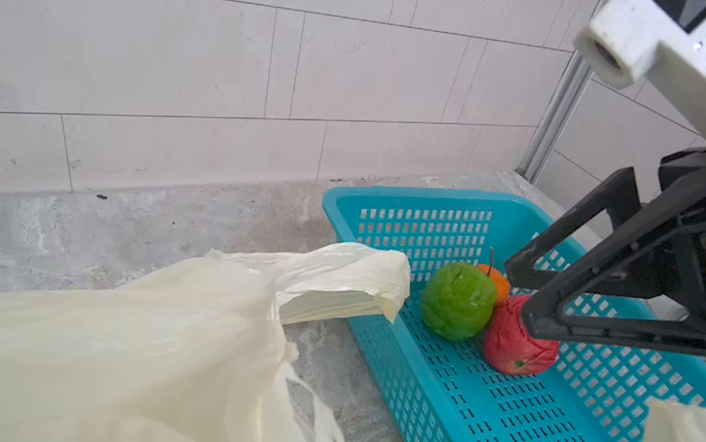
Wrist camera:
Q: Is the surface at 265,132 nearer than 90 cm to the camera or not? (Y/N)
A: Y
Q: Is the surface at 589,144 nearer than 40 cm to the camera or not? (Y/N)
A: N
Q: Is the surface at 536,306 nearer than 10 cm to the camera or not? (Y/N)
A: N
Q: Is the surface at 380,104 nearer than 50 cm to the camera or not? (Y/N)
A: N
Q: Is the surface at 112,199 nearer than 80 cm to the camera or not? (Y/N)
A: Y
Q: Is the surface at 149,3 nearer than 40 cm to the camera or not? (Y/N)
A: N
